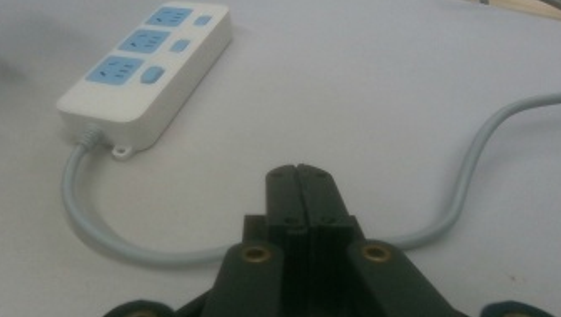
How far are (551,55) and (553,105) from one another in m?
0.068

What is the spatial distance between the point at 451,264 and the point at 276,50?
0.227 metres

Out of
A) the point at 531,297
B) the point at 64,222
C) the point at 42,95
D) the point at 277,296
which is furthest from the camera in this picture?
the point at 42,95

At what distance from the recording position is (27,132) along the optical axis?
269 mm

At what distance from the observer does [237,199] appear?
0.222 meters

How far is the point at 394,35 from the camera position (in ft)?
1.121

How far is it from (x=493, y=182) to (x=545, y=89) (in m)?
0.114

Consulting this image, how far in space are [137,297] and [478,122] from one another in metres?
0.246

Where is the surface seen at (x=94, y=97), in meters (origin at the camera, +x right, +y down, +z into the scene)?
(-0.130, -0.043, 0.248)

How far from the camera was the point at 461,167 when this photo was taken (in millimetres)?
214

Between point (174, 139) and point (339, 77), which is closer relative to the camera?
point (174, 139)

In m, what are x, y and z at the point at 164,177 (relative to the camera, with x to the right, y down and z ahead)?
(-0.076, 0.013, 0.235)

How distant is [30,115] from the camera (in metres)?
0.282

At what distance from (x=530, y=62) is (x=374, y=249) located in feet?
1.026

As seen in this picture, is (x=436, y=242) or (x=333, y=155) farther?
(x=333, y=155)

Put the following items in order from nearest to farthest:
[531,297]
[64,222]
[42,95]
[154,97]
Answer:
[531,297] → [64,222] → [154,97] → [42,95]

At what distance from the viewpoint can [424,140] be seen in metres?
0.250

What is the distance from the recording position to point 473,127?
0.258 metres

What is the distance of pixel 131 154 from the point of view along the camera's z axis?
0.244 m

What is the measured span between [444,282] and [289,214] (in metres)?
0.136

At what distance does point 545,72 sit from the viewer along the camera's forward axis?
0.297 meters

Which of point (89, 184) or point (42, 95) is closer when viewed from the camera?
point (89, 184)

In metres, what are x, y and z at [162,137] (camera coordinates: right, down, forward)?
(-0.086, -0.015, 0.260)
